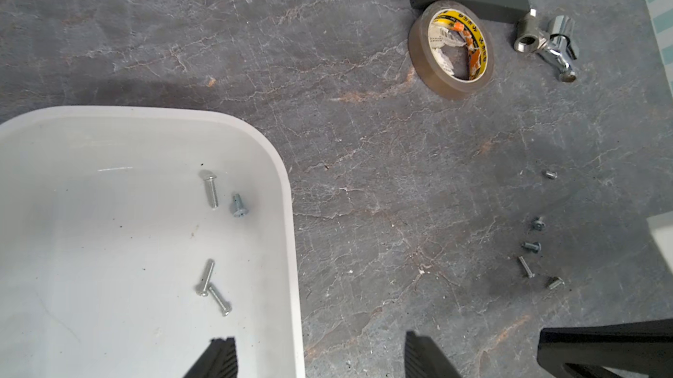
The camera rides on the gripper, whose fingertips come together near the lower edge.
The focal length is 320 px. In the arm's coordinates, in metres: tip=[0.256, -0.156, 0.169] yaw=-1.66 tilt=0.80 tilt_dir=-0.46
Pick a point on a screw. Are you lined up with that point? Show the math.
Screw: pixel (211, 288)
Where the gripper would land if lowered vertically: (243, 306)
Offset right in the picture ≈ -0.024 m
Offset up in the picture ≈ 0.012 m
Picture right, in the arm's axes = (cos(yaw), sin(yaw)) = (cos(-1.66), sin(-1.66)) = (-0.089, -0.996)
Picture up, in the arm's axes = (-sin(yaw), cos(yaw)) = (0.996, -0.089)
Move = offset right · picture right + offset up · picture up = -0.024 · (-0.089, -0.996) + 0.012 · (0.996, -0.089) = (0.014, 0.023) m
Target = tip + move = (0.256, -0.156) + (0.014, 0.023) = (0.270, -0.133) m
Length of the move = √(0.014² + 0.023²) = 0.027 m
Lined up (within 0.02 m)? 0.027 ≥ 0.02, so no
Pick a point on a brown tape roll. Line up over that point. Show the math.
Brown tape roll: pixel (450, 18)
Where the gripper would land if lowered vertically: (243, 306)
Offset right in the picture ≈ 0.207 m
Offset up in the picture ≈ 0.275 m
Picture right, in the arm's axes = (cos(yaw), sin(yaw)) = (cos(-1.66), sin(-1.66)) = (-0.089, -0.996)
Picture up, in the arm's axes = (-sin(yaw), cos(yaw)) = (0.996, -0.089)
Move = offset right · picture right + offset up · picture up = 0.207 · (-0.089, -0.996) + 0.275 · (0.996, -0.089) = (0.255, -0.231) m
Target = tip + move = (0.256, -0.156) + (0.255, -0.231) = (0.511, -0.387) m
Length of the move = √(0.255² + (-0.231)²) = 0.344 m
Already lined up (within 0.02 m)? 0.344 ≥ 0.02, so no
